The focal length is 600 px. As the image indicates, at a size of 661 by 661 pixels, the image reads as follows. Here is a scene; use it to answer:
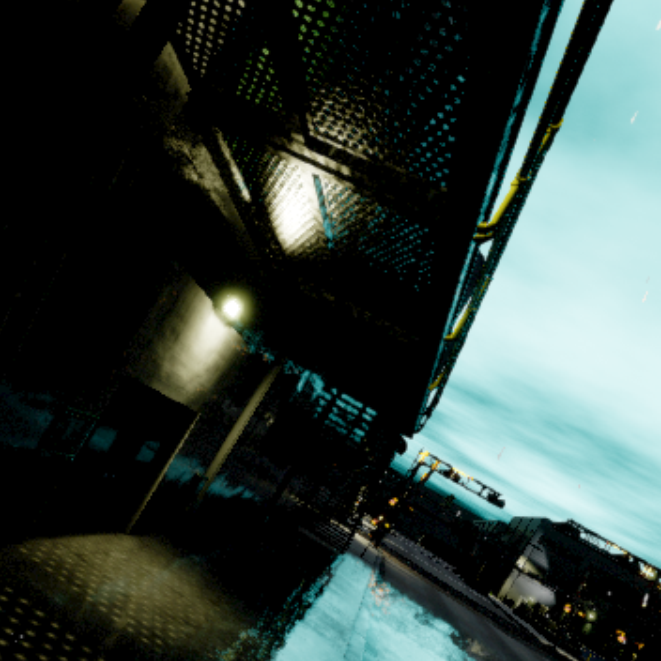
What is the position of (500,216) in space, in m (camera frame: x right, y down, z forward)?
(1.28, -0.83, 5.04)

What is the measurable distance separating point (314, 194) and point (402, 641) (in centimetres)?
1432

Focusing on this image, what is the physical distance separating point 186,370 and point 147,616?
3493 mm

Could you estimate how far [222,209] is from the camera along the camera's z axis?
24.7ft

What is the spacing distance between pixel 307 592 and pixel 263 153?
10.7 metres

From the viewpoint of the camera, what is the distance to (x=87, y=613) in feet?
19.2

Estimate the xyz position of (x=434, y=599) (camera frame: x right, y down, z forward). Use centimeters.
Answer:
(594, 1558, 3325)

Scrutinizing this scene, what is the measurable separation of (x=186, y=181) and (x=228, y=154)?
1.67ft

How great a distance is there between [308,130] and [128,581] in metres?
5.99

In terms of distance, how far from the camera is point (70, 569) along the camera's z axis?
6.69 meters

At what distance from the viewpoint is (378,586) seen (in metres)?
23.7

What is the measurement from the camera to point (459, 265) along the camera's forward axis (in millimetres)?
5249

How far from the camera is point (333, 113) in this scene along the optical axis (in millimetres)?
4969

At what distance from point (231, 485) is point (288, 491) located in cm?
645

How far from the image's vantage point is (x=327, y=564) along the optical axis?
65.7 feet

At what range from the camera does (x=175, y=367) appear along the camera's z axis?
27.2 ft

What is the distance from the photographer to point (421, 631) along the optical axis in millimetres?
19522

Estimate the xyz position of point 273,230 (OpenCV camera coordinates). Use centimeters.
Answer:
(-80, -125, 817)
